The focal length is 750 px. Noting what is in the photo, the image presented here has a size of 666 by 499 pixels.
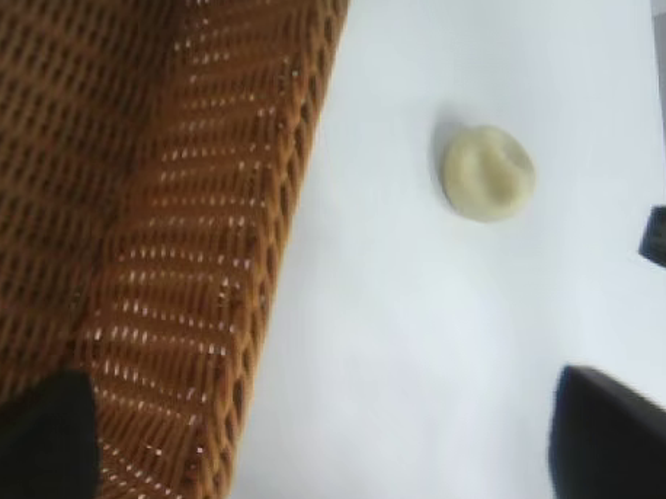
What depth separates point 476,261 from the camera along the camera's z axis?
0.493 metres

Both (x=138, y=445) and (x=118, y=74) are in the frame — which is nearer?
(x=138, y=445)

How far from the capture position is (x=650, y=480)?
9.2 cm

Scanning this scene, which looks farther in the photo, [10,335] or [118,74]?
[118,74]

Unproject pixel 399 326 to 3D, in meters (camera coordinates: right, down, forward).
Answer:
(0.039, 0.045, 0.441)

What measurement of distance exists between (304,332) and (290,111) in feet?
0.487

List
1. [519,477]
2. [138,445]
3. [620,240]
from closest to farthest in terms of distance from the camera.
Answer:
[138,445]
[519,477]
[620,240]

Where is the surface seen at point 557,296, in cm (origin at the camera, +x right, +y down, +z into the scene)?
(16.6, 3.4, 55.5)

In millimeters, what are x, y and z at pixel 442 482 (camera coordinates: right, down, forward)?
(68, 143, 461)

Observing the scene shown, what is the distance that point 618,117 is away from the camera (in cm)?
62.7

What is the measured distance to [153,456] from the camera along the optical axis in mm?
257

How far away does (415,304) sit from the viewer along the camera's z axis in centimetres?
45.0

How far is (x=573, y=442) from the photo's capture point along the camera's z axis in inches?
4.53

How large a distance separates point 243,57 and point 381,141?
0.144 m

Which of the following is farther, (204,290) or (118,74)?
(118,74)

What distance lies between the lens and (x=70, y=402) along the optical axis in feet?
0.364

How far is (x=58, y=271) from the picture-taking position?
0.293m

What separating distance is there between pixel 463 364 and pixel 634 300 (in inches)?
9.00

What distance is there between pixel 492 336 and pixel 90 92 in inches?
12.06

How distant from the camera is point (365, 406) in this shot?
420mm

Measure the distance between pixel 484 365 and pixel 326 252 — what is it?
15.6 cm

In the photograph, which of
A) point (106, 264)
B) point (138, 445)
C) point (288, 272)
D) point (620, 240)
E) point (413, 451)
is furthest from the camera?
point (620, 240)

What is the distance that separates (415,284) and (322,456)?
0.118m
